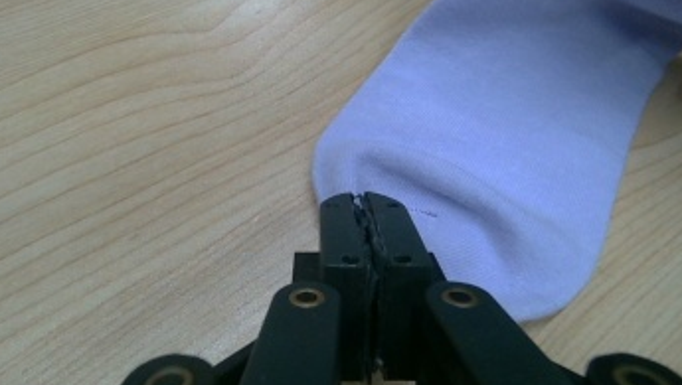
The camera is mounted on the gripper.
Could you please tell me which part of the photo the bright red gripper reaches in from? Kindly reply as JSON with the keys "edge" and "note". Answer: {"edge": "bottom", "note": "The gripper is black, not bright red."}
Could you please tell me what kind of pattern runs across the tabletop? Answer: Wavy wood grain lines
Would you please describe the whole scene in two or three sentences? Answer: A black gripper reaches in from the bottom of the photo, with its two jaws close together. Just beyond its tips, a pale bluish-lilac piece of fabric that looks like a sock lies on a light wooden surface and extends toward the upper right.
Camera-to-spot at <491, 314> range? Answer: The camera is 66 mm from the spot at <491, 314>.
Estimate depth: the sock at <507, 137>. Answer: Depth: 125 mm.
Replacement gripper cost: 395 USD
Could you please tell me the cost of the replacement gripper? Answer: 395 USD
